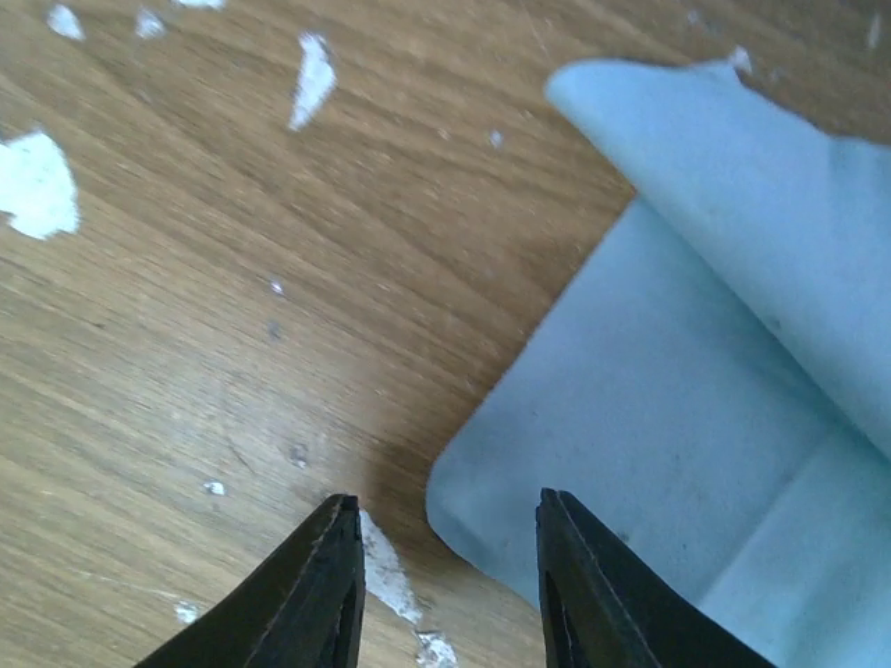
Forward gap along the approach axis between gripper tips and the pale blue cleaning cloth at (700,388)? Approx. 0.011 metres
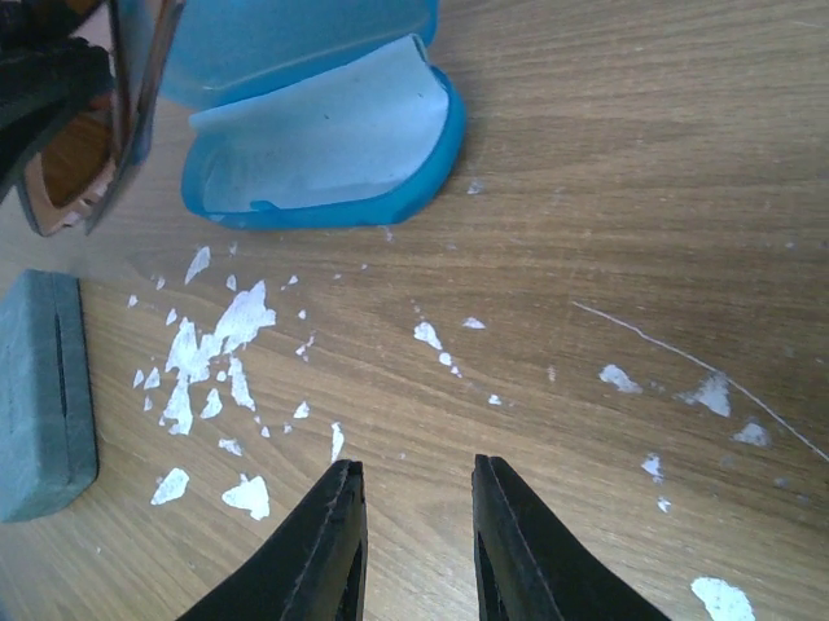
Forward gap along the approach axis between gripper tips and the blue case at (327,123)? Approx. 0.162 metres
